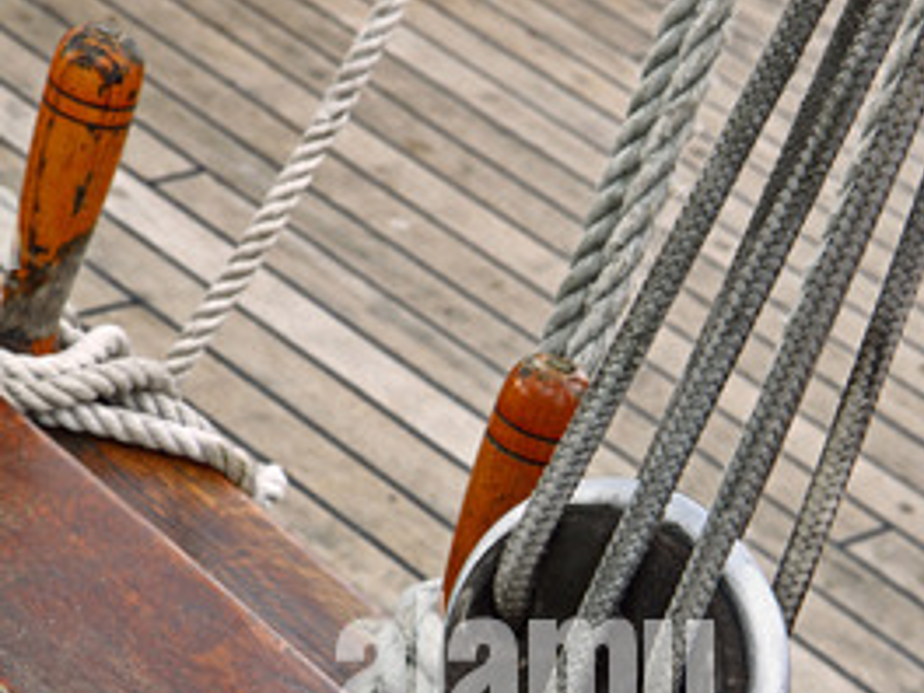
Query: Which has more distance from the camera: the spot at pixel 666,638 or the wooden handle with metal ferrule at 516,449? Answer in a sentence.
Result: It's the wooden handle with metal ferrule at 516,449.
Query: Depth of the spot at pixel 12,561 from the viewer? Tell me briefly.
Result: Close to 1.7 m.
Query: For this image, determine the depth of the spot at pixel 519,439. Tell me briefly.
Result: Estimated at 1.6 m.
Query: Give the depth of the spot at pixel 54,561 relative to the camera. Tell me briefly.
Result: About 1.7 m.
